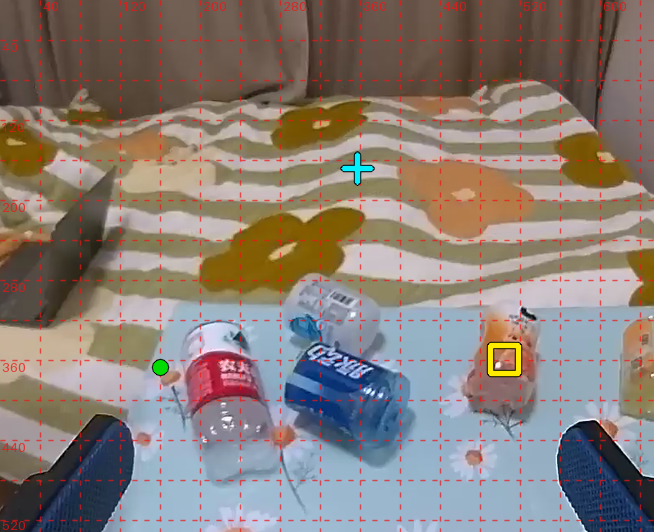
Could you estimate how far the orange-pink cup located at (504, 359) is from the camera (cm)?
39.3 cm
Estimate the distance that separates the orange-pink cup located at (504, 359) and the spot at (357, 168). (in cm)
75.1 cm
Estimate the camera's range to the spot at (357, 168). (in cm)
108.3 cm
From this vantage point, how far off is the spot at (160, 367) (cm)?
48.3 cm
